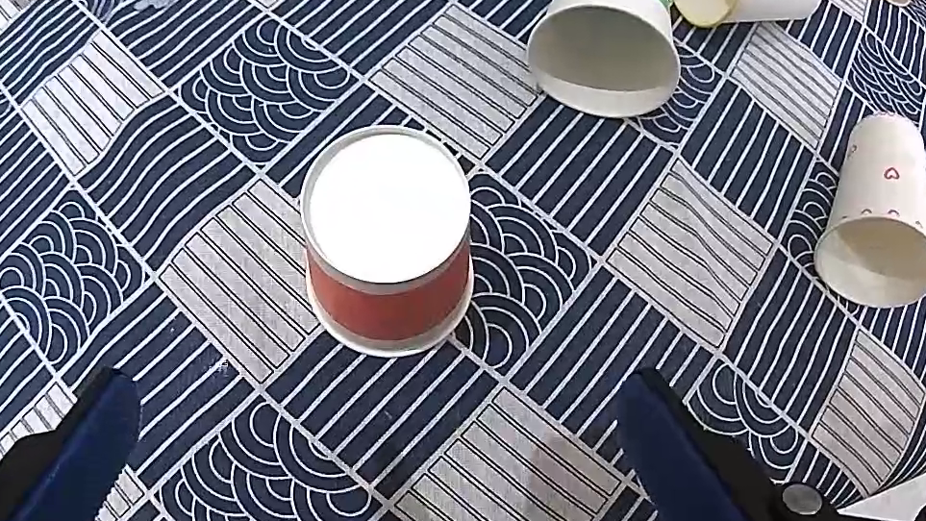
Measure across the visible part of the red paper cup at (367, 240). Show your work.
Physical span: about 4.9 cm
Edges: (306, 242), (467, 238)
Span in pixels = sqrt((467 - 306)^2 + (242 - 238)^2) = 161 px
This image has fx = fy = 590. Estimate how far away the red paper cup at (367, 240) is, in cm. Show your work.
Depth = focal length * physical span / span in pixels = 590 * 4.9 / 161 = 18.0 cm
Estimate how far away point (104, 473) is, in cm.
9.2
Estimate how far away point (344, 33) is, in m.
0.316
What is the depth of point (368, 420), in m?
0.242
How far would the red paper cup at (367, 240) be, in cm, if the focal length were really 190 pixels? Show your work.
Depth = focal length * physical span / span in pixels = 190 * 4.9 / 161 = 5.8 cm
